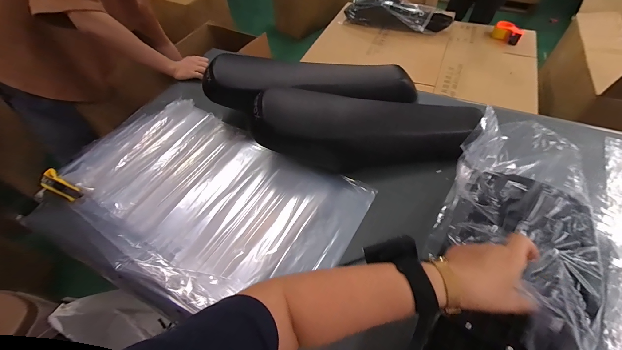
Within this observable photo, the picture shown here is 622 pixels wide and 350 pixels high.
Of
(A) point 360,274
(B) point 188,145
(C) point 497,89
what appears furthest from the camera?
(C) point 497,89

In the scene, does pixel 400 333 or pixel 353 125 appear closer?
pixel 400 333

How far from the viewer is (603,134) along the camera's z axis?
0.681 m

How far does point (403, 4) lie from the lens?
145.6 cm

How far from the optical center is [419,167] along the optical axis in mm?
662

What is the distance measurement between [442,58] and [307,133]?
106.2cm

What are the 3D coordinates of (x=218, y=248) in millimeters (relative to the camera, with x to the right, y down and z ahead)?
(-193, 154, 565)

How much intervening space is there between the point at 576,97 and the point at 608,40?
316mm

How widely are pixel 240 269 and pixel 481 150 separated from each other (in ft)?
1.947

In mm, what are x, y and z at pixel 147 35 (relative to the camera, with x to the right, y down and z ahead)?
(-601, -512, 993)

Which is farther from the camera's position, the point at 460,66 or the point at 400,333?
the point at 460,66

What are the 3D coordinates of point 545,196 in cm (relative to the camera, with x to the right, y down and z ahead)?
(38.5, 3.5, 44.3)

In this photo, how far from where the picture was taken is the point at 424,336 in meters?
0.397

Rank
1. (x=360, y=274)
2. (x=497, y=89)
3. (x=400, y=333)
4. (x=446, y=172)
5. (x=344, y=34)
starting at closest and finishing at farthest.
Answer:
(x=360, y=274)
(x=400, y=333)
(x=446, y=172)
(x=497, y=89)
(x=344, y=34)

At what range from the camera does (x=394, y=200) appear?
67.3 cm

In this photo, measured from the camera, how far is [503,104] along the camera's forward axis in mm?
1253

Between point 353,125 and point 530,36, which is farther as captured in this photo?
point 530,36

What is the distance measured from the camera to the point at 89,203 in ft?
2.199

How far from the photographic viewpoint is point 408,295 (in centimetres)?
29.6

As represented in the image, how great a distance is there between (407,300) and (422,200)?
40.6 cm

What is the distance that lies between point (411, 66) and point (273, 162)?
0.952 m

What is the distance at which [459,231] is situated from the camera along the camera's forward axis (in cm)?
43.7

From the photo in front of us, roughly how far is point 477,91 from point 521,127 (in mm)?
821
